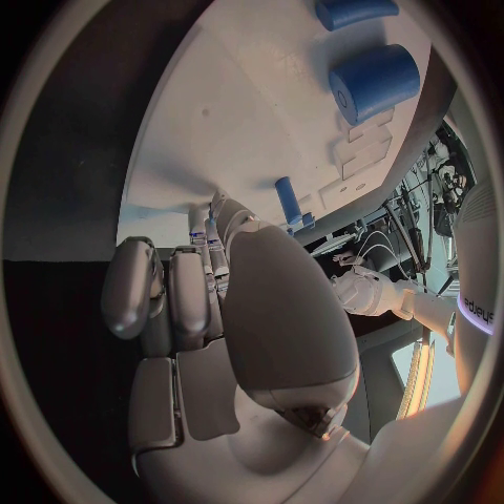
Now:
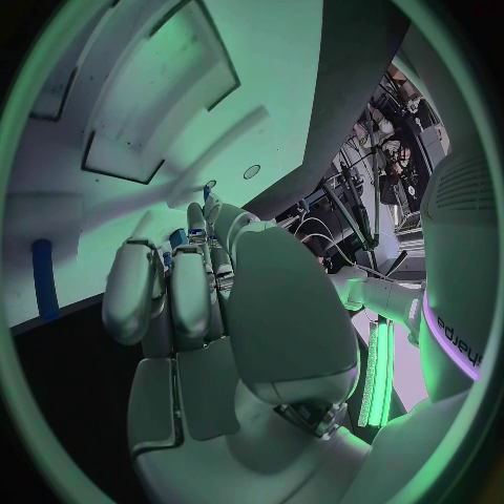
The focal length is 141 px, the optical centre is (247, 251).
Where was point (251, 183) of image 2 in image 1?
[353, 193]
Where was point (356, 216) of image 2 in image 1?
[412, 239]
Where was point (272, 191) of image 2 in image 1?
[355, 203]
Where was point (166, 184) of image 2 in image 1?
[329, 181]
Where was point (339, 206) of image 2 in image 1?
[398, 226]
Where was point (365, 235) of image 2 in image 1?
[419, 258]
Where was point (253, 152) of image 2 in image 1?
[365, 176]
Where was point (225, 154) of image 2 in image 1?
[357, 175]
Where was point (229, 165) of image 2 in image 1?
[355, 181]
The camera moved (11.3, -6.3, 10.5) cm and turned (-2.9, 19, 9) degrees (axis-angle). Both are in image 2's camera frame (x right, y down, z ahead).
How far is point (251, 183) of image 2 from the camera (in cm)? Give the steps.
Same point in image 1: (353, 193)
Lens distortion: too large to triangulate
Depth by eye ≈ 19.2 cm
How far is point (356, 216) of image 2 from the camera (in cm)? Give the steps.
Same point in image 1: (412, 239)
Lens distortion: too large to triangulate
Depth by eye ≈ 60.0 cm
